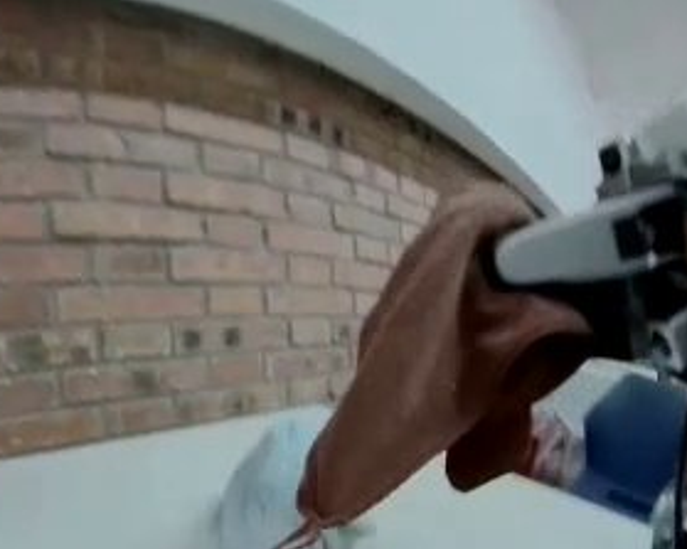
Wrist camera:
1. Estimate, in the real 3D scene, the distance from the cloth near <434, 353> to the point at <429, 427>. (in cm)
around 3.3 centimetres
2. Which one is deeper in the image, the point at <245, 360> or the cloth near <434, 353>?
the point at <245, 360>
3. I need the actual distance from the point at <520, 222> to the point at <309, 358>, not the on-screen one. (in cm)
around 62.0 centimetres
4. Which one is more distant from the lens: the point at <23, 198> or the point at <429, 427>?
the point at <23, 198>
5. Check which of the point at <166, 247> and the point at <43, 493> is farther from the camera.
the point at <166, 247>
